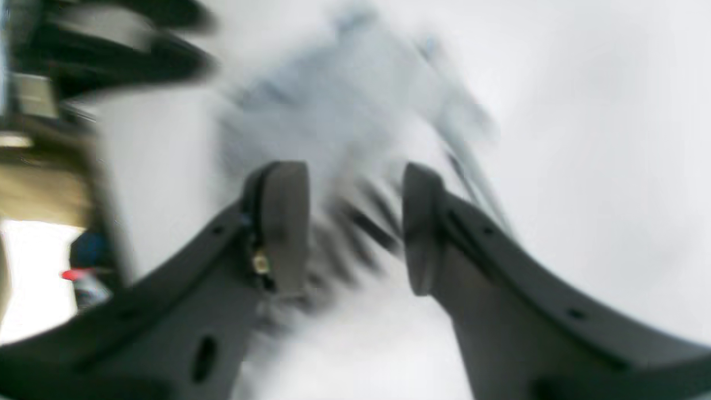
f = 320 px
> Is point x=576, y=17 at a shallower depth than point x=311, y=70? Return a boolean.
True
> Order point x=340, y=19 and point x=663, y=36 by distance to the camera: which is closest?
Point x=663, y=36.
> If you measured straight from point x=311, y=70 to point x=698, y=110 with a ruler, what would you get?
0.269m.
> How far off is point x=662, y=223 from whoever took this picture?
0.168m.
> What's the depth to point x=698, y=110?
0.179m.
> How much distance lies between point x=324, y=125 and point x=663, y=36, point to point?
0.235m.
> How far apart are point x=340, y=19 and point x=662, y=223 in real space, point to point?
0.286m.
